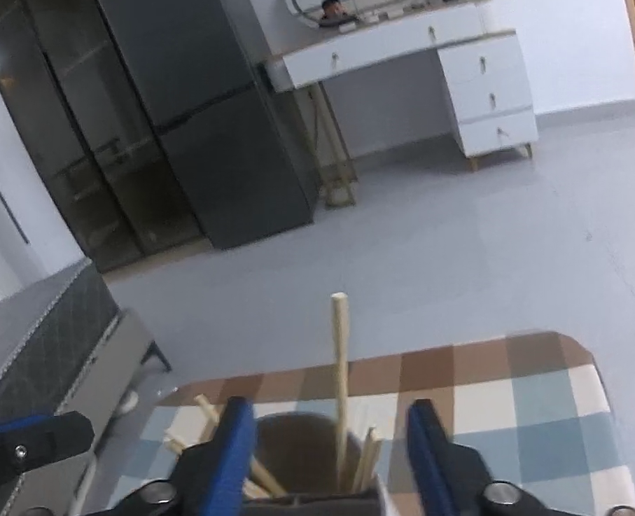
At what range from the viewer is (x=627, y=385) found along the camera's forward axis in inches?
26.03

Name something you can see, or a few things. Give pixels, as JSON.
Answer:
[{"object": "upright chopstick", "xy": [340, 372]}]

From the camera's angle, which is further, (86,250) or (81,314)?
(86,250)

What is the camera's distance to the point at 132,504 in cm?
6.8

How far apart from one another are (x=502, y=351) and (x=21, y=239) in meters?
2.618

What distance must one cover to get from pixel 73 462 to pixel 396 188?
5.201 ft

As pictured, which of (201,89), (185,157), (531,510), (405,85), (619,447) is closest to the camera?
(531,510)

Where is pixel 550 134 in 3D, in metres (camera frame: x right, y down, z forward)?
(1.130, -0.633, 1.839)

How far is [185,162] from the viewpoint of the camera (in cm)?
171.8

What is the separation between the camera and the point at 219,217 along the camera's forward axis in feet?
6.056

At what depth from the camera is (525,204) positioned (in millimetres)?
1376

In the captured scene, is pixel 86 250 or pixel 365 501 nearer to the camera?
pixel 365 501

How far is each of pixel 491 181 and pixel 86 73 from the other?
1.815 m

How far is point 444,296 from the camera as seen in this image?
1.119m

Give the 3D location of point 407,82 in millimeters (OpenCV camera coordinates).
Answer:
(430, -870, 1967)

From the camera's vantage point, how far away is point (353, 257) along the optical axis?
4.819 ft

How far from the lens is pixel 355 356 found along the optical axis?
104.5 centimetres

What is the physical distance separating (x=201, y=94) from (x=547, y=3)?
1.671 metres
